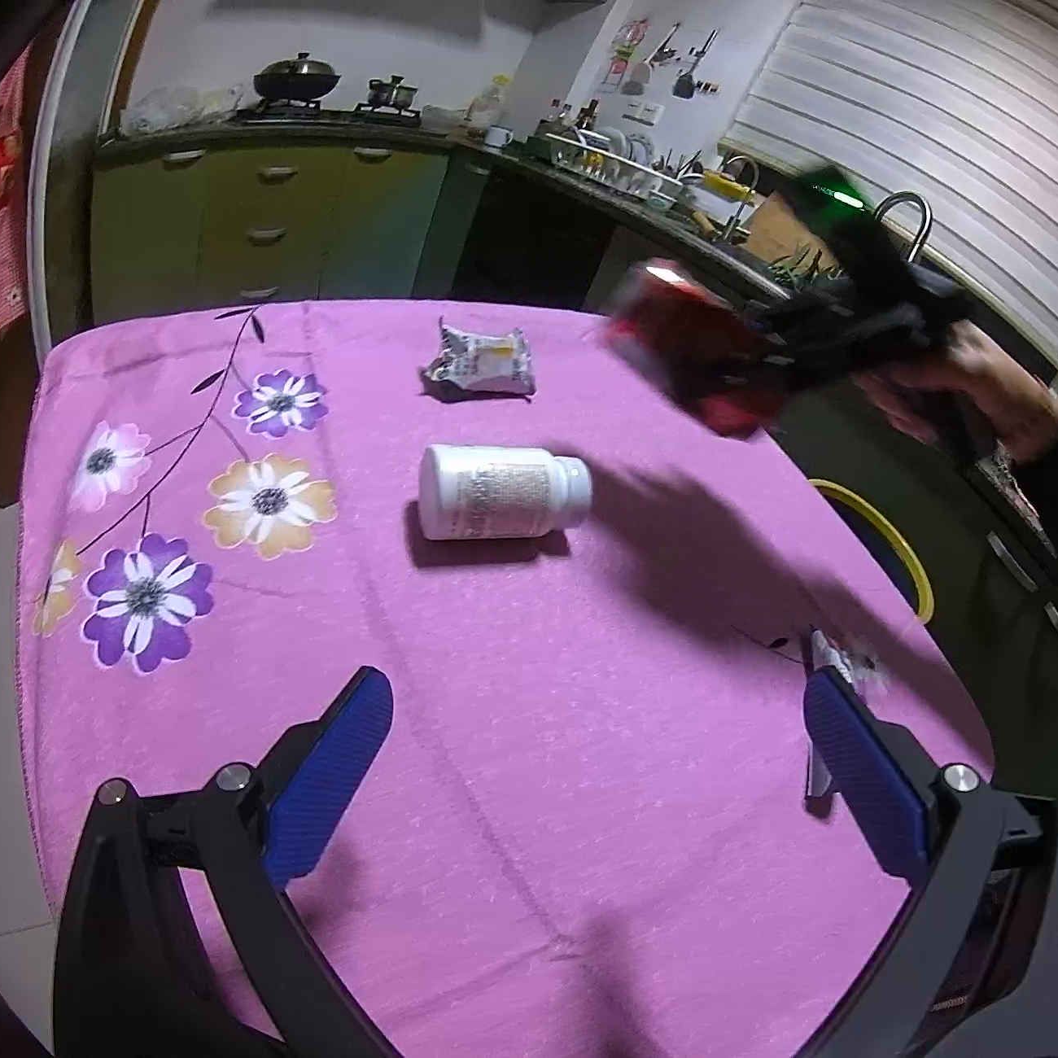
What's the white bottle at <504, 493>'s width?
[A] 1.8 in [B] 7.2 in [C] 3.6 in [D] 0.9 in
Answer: A
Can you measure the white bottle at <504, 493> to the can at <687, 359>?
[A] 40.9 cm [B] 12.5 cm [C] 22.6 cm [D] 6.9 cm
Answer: B
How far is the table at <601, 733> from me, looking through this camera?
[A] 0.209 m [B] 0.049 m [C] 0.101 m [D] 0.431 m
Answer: A
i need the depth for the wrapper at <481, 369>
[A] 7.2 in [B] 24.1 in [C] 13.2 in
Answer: C
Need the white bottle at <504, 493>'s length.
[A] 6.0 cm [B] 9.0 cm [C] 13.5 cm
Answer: B
